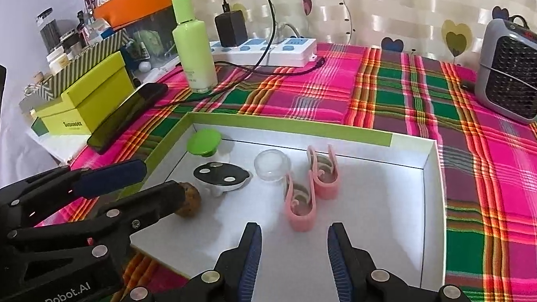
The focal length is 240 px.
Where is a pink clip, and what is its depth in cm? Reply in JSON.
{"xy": [323, 165], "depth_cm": 19.2}
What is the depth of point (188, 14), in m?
0.26
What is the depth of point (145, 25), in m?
0.40
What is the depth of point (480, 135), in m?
0.22
